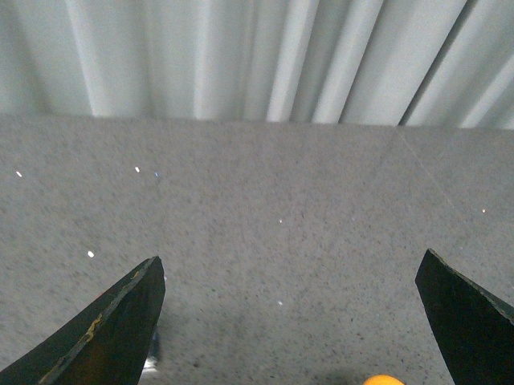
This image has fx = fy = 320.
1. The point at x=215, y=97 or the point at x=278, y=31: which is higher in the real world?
The point at x=278, y=31
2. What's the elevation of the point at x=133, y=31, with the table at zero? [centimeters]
12.6 centimeters
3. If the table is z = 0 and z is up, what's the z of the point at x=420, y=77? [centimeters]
9.8 centimeters
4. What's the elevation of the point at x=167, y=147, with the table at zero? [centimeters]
0.0 centimeters
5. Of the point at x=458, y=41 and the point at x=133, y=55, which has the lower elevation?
The point at x=133, y=55
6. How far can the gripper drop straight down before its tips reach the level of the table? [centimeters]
19.3 centimeters
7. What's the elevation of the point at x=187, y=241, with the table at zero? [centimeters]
0.0 centimeters
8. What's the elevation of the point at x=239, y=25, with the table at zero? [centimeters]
14.3 centimeters
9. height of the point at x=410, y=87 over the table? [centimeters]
8.0 centimeters
